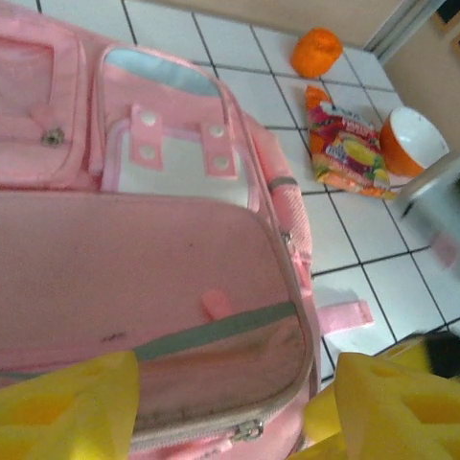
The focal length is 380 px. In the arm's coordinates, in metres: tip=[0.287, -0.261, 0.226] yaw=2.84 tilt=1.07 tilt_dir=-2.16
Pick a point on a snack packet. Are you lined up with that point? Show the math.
Snack packet: at (345, 153)
Going straight down, the gripper lands at: (143, 404)
Gap right in the picture ≈ 0.250 m
Gap up in the picture ≈ 0.318 m
Picture right, in the arm's axes = (cos(yaw), sin(yaw)) = (cos(2.84), sin(2.84)) = (-0.955, 0.297)
Picture up, in the arm's axes = (-sin(yaw), cos(yaw)) = (-0.297, -0.955)
Move = gap right × picture right + gap up × picture up = 0.250 × (-0.955, 0.297) + 0.318 × (-0.297, -0.955) = (-0.333, -0.229) m
Goal = tip + move = (0.287, -0.261) + (-0.333, -0.229) = (-0.046, -0.490) m
Length of the move = √((-0.333)² + (-0.229)²) = 0.404 m
Lined up (within 0.02 m)? 0.404 ≥ 0.02, so no
